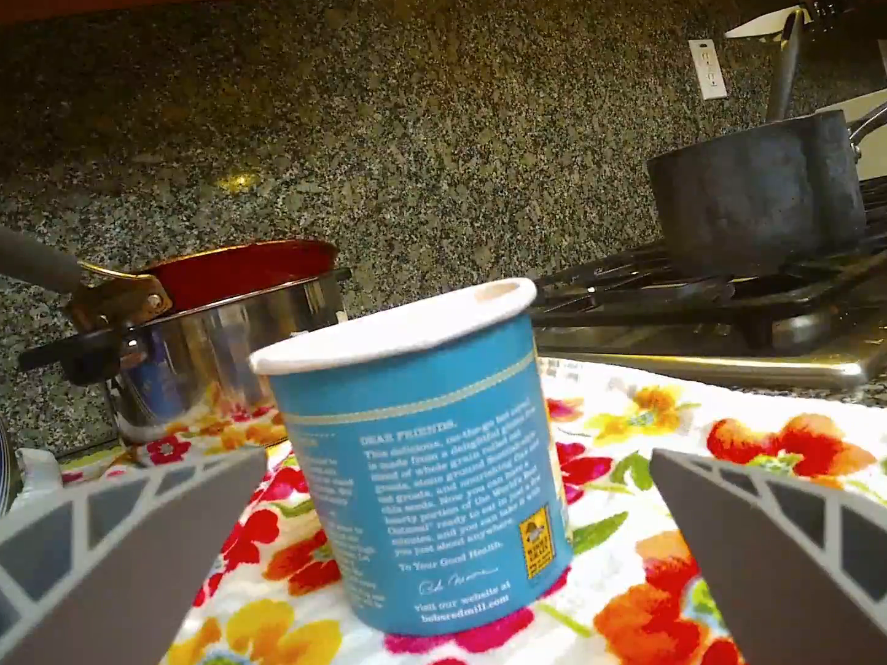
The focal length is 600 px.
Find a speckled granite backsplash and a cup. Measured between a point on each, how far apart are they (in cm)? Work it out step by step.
Speckled granite backsplash: pixel (464, 131), depth ≈ 81.2 cm
Cup: pixel (415, 419), depth ≈ 14.3 cm
Difference in the image plane ≈ 25.7 cm
Depth difference = 81.2 - 14.3 = 66.9 cm
Straight-line distance = √(difference in the image plane² + depth difference²) = √(25.7² + 66.9²) = 71.7 cm
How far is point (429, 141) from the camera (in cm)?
78.6
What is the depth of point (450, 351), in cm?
14.1
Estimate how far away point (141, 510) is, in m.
0.079
